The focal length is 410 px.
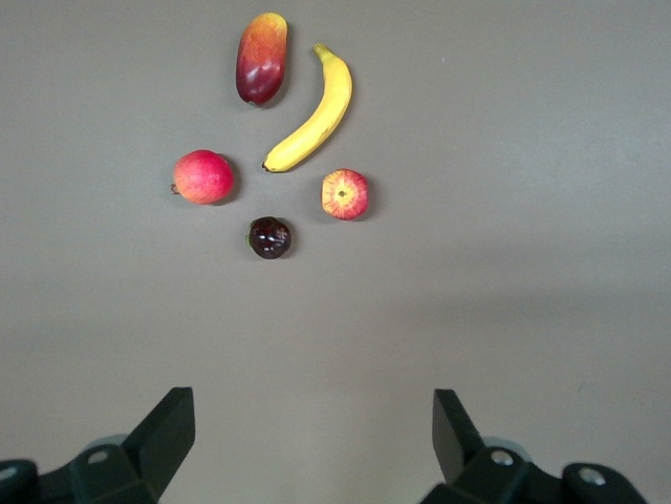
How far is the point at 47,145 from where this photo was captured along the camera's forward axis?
2.026ft

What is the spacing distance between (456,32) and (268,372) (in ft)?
1.882

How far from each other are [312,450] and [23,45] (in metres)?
0.760

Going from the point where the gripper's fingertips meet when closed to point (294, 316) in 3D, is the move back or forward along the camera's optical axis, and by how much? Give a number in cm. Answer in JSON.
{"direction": "forward", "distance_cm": 46.5}

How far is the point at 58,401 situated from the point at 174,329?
241 millimetres

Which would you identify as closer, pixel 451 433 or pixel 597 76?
pixel 451 433

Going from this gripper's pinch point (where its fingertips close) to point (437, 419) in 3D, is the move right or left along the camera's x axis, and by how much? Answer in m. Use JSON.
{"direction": "right", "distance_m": 0.045}

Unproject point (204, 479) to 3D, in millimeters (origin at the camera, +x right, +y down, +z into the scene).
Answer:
(-223, 370, 670)

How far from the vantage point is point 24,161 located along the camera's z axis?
0.622 metres

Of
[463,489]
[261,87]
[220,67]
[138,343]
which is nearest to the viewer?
[463,489]

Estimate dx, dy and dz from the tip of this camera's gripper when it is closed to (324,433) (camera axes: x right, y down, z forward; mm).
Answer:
(-13, 220, 484)

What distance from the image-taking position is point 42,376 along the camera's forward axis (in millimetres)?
663

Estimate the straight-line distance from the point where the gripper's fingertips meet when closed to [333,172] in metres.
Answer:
0.420

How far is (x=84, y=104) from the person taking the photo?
1.991ft

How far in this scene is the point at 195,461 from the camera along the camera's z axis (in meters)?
0.668

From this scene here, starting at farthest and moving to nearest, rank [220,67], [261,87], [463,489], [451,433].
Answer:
[220,67] → [261,87] → [451,433] → [463,489]

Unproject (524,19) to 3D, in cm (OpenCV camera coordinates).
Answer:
(25.8, -32.8, 55.8)

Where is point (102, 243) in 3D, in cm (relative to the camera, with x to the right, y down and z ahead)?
(-37.0, -2.1, 63.1)

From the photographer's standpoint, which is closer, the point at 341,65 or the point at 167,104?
the point at 341,65

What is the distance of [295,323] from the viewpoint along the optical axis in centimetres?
63.1

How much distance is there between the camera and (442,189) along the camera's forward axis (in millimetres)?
593

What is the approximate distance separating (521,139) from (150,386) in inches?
27.03

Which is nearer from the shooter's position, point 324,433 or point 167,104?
point 167,104

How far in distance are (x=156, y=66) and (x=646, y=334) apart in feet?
2.714

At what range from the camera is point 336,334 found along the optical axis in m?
0.629

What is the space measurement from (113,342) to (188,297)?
0.148m

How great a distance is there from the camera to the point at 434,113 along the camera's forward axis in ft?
1.905
